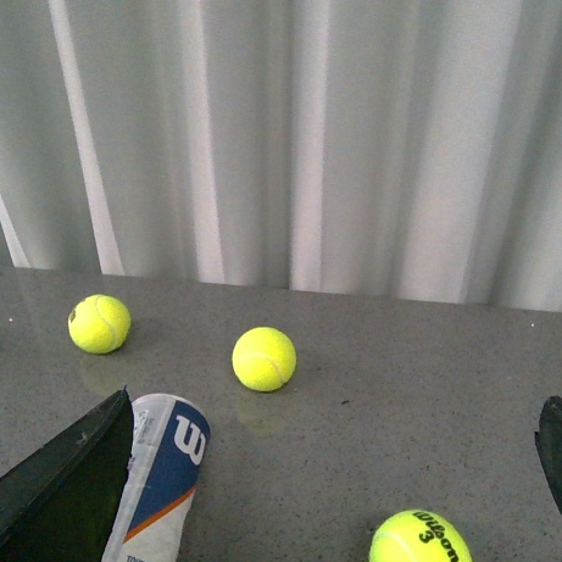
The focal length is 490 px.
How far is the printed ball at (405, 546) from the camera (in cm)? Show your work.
Actual span: about 6.3 cm
Edge pixels: (371, 546), (467, 546)
Span in the image = 467 - 371 = 96 px
Depth = focal length * actual span / span in the image = 490 * 6.3 / 96 = 32.2 cm
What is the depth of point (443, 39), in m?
0.534
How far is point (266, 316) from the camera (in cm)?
65.2
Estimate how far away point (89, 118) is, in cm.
60.5
